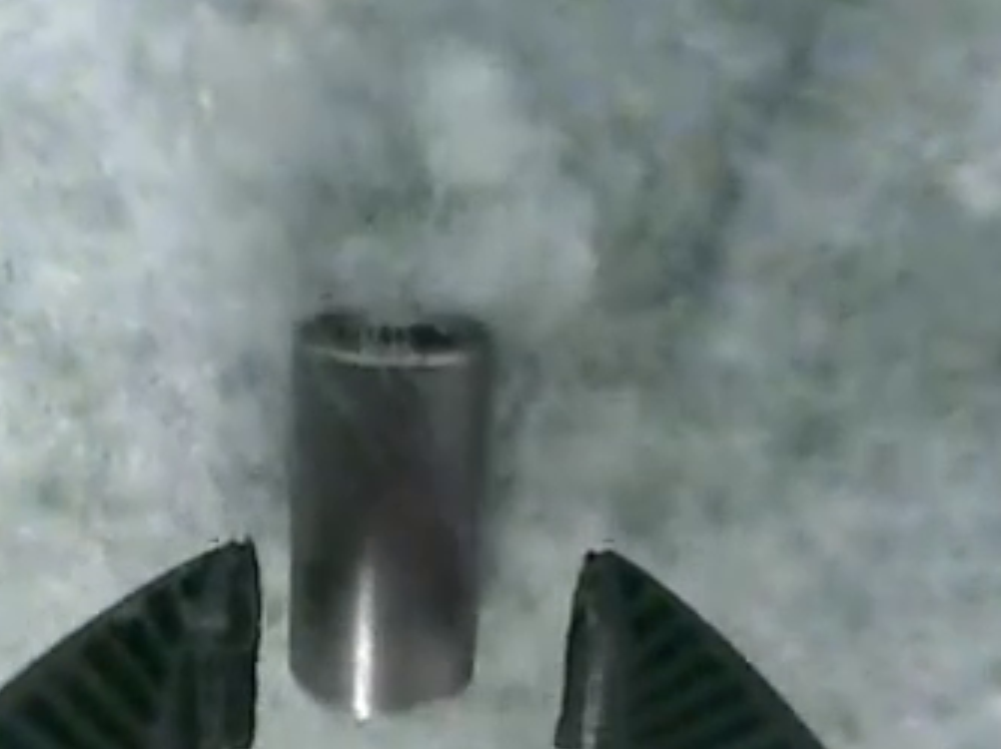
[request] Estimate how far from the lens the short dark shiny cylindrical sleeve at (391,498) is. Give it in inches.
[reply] approx. 4.8 inches
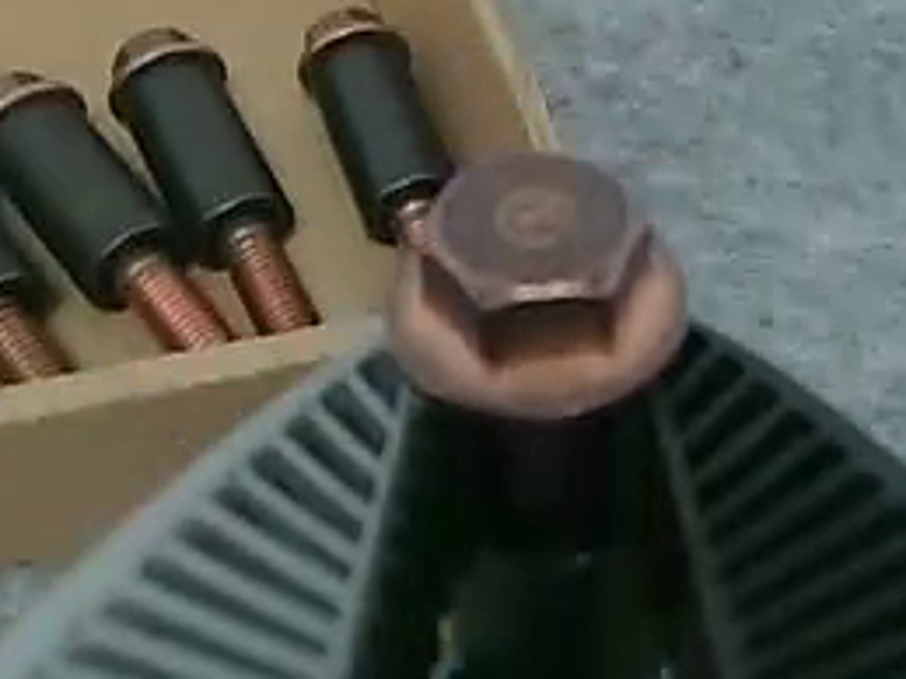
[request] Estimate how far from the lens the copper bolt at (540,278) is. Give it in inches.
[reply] approx. 4.5 inches
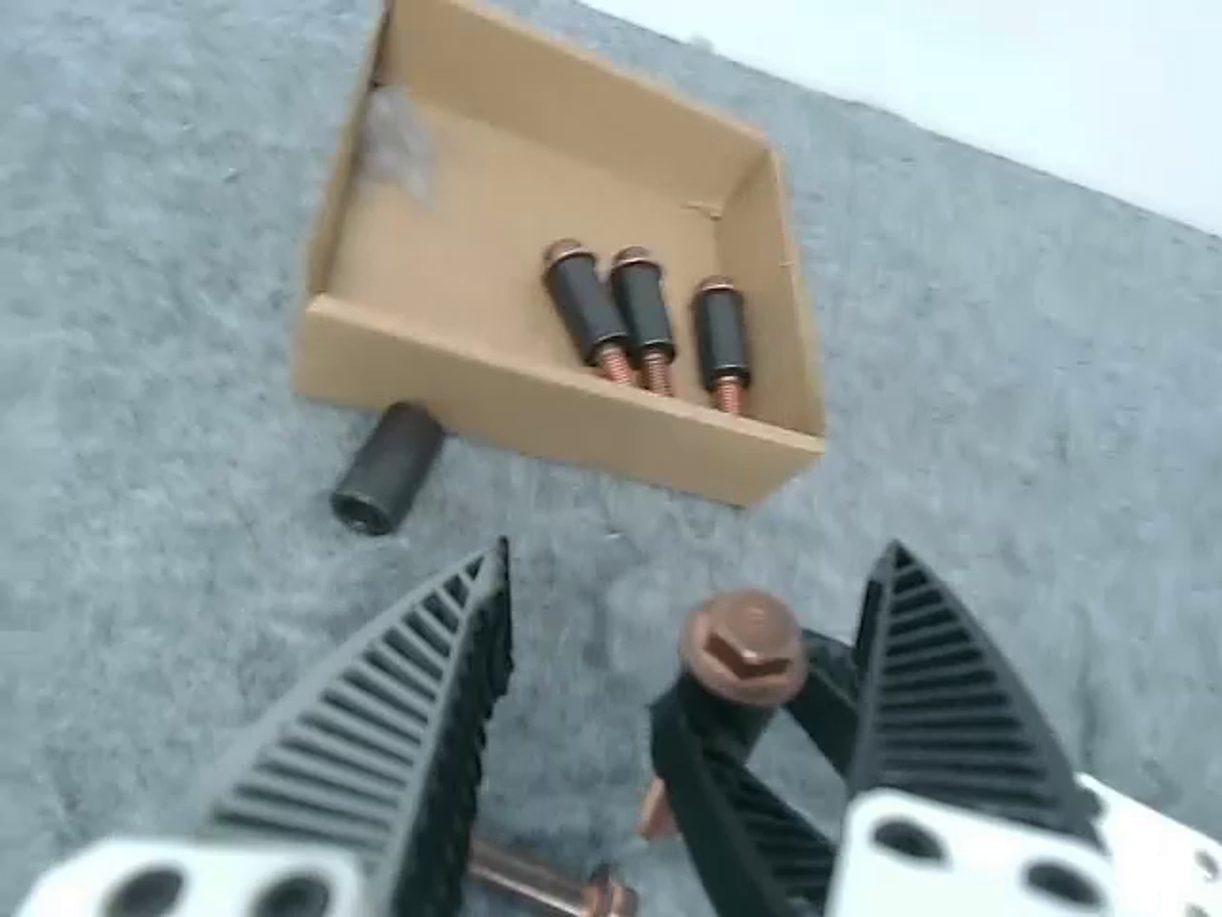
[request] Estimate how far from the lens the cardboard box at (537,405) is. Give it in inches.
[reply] approx. 9.6 inches
